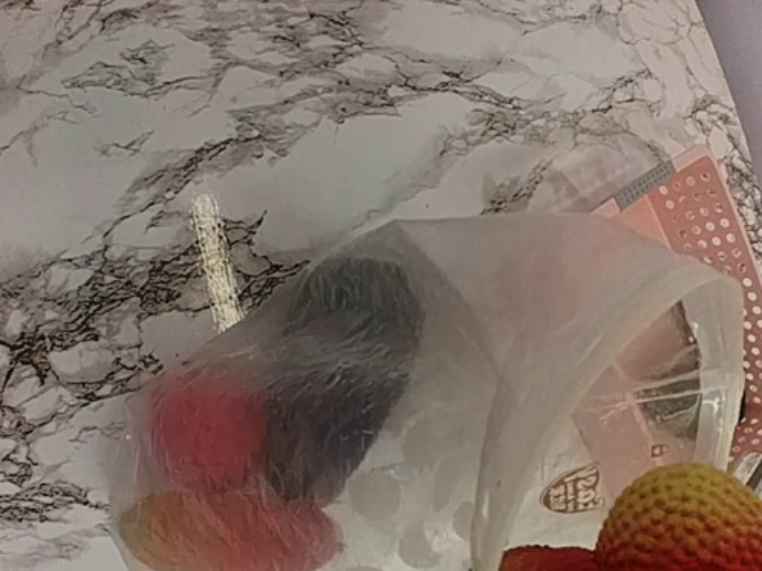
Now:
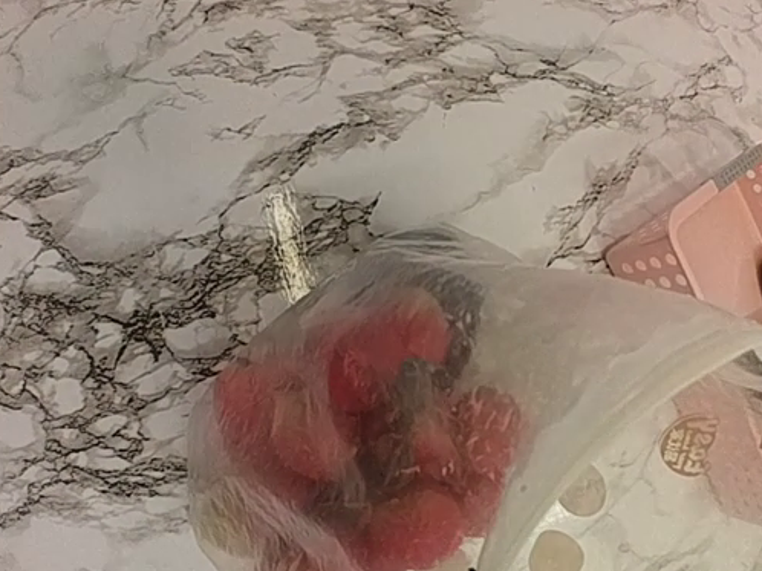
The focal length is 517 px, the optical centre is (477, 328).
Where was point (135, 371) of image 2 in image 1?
[22, 394]
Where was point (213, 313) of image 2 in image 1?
[96, 336]
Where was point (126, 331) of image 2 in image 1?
[13, 353]
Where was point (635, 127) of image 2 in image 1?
[541, 142]
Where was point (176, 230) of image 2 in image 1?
[62, 250]
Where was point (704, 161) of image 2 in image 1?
[614, 176]
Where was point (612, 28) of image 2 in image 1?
[524, 39]
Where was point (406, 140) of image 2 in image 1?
[295, 156]
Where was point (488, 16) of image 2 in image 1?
[392, 26]
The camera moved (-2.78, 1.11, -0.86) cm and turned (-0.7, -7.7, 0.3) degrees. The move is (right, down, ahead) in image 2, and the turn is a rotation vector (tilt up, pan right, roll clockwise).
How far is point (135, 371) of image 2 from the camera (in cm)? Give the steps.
Same point in image 1: (22, 394)
Lens distortion: too large to triangulate
Estimated depth ≈ 25.0 cm
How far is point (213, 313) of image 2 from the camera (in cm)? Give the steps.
Same point in image 1: (96, 336)
Lens distortion: too large to triangulate
Estimated depth ≈ 27.0 cm
